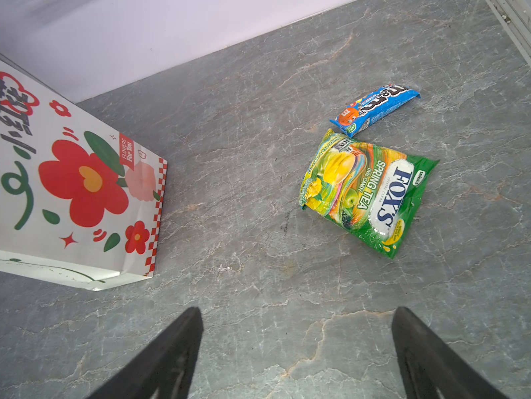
the paper bag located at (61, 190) lateral position vs fingertips:
Left: 27 cm.
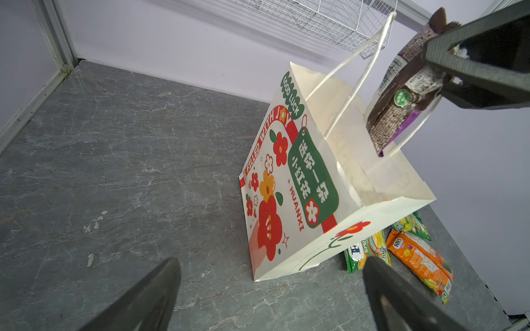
the dark brown glossy packet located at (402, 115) lateral position vs fingertips:
Right: 14 cm.
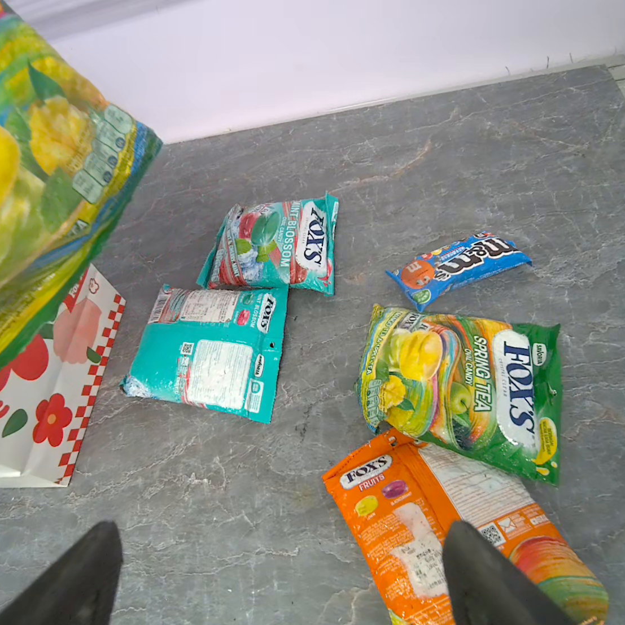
the teal packet located at (208, 363) lateral position vs fingertips:
Left: 7 cm.
